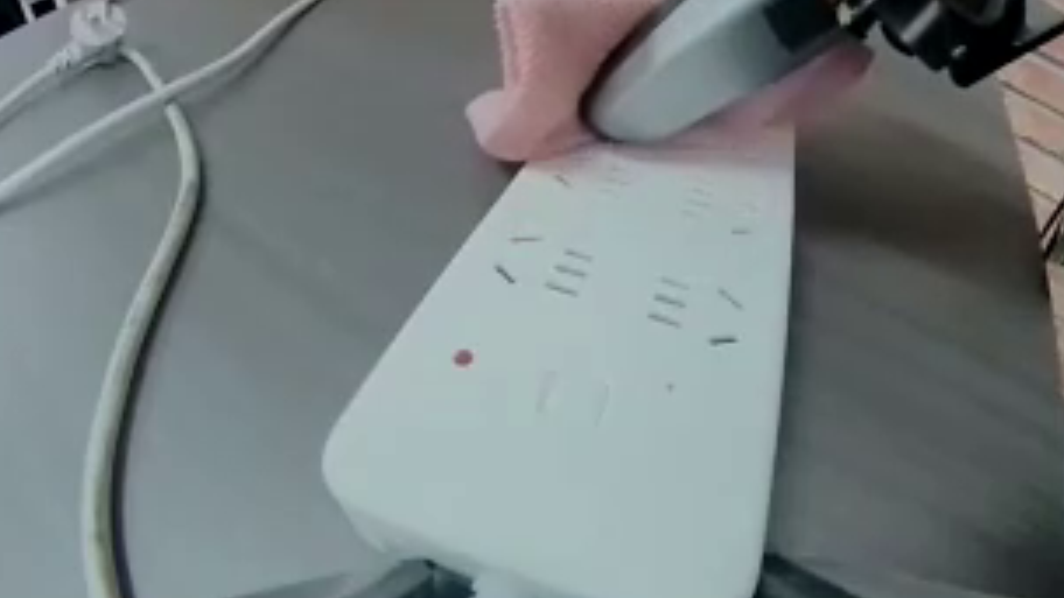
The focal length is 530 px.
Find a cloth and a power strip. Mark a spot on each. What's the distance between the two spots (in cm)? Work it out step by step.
Cloth: at (526, 103), depth ≈ 14.4 cm
Power strip: at (586, 361), depth ≈ 11.3 cm
Offset in the image plane ≈ 7.2 cm
Depth offset = 14.4 - 11.3 = 3.1 cm
Distance = sqrt(offset in the image plane^2 + depth offset^2) = sqrt(7.2^2 + 3.1^2) = 7.8 cm
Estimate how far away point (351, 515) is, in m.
0.09
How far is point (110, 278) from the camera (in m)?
0.15
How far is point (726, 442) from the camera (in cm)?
10.3
